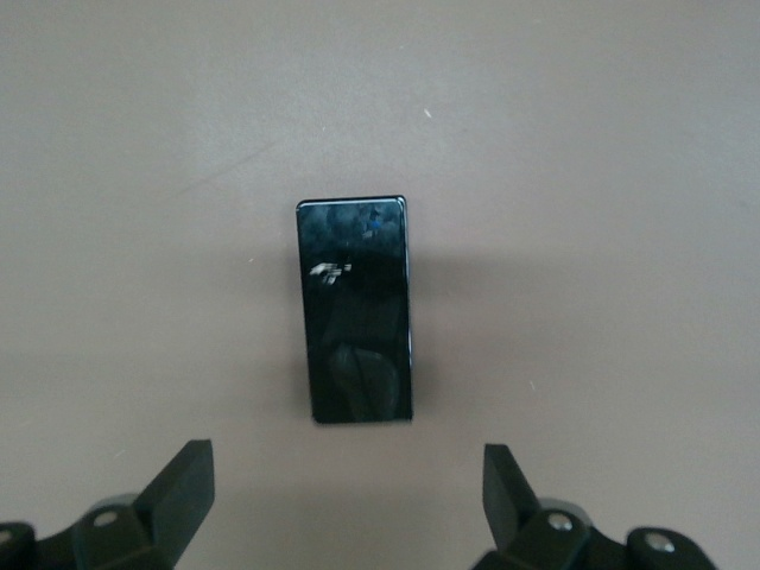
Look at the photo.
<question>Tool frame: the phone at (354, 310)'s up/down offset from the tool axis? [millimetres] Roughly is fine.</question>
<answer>27 millimetres up</answer>
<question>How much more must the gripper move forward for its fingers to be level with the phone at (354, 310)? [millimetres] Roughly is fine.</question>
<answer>approximately 146 millimetres</answer>
